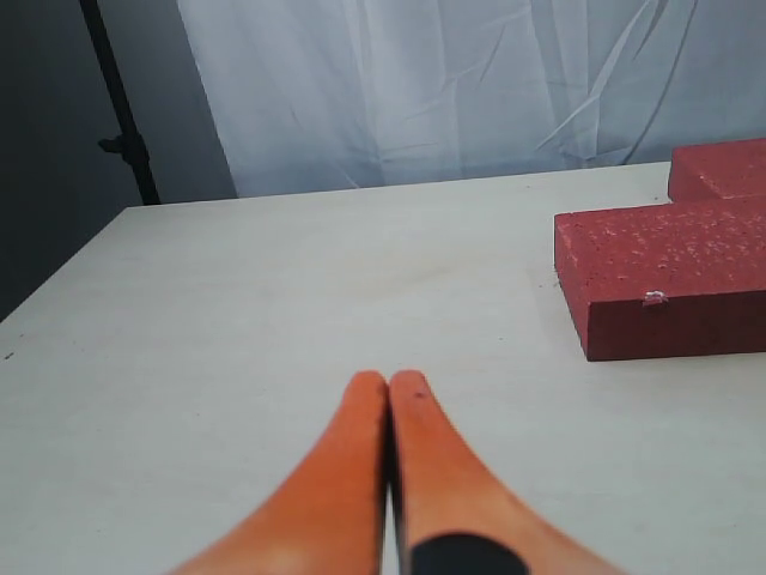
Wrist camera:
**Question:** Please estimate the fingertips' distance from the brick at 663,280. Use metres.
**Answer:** 0.31

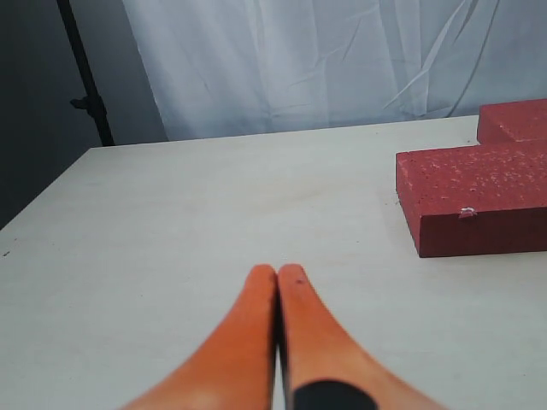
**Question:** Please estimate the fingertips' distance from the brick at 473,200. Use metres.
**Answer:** 0.31

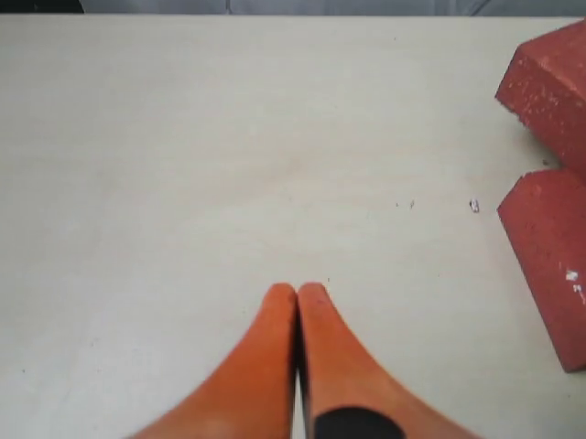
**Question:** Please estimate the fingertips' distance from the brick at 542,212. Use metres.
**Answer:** 0.22

